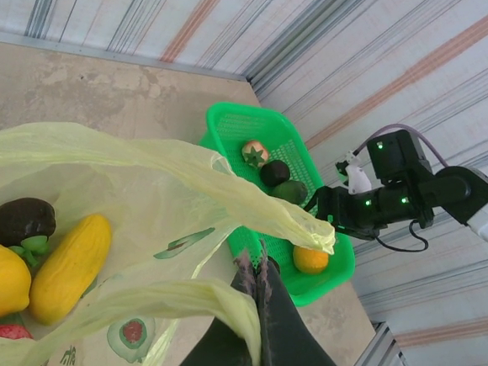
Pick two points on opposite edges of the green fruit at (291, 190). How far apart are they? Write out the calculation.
True size ≈ 6.3 cm
Opposite edges: (278, 186), (306, 196)
Apparent size = √((306 − 278)² + (196 − 186)²) = 30 px
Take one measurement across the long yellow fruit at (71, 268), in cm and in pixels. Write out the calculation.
True size ≈ 5.2 cm
Opposite edges: (51, 254), (91, 283)
Apparent size = √((91 − 51)² + (283 − 254)²) = 49 px
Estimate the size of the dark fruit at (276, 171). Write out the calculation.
True size ≈ 6.1 cm
Opposite edges: (262, 179), (287, 166)
Apparent size = √((287 − 262)² + (179 − 166)²) = 28 px
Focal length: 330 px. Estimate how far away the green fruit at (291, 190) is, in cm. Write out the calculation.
Distance from the camera = focal length × true size / apparent size = 330 × 6.3 / 30 = 69.3 cm
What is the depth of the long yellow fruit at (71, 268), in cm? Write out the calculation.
Distance from the camera = focal length × true size / apparent size = 330 × 5.2 / 49 = 35.0 cm
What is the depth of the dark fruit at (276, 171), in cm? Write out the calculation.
Distance from the camera = focal length × true size / apparent size = 330 × 6.1 / 28 = 71.9 cm
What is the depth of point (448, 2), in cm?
66.1
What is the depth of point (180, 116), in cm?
65.6
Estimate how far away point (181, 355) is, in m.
0.43
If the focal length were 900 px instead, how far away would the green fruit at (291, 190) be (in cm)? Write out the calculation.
Distance from the camera = focal length × true size / apparent size = 900 × 6.3 / 30 = 189.0 cm
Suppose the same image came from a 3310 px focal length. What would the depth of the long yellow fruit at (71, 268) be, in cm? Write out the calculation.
Distance from the camera = focal length × true size / apparent size = 3310 × 5.2 / 49 = 351.3 cm
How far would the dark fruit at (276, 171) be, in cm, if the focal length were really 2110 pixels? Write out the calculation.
Distance from the camera = focal length × true size / apparent size = 2110 × 6.1 / 28 = 459.7 cm
